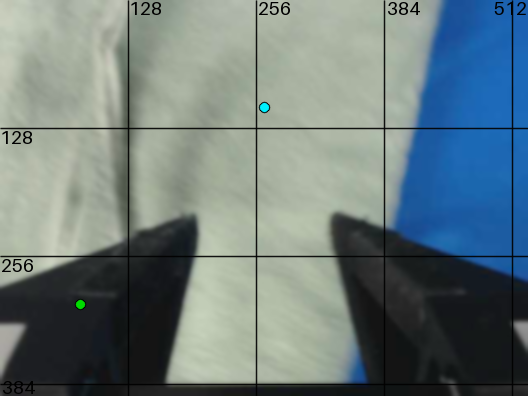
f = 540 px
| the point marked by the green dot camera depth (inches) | 3 |
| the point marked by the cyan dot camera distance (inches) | 13 |
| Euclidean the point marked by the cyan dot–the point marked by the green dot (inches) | 10 |
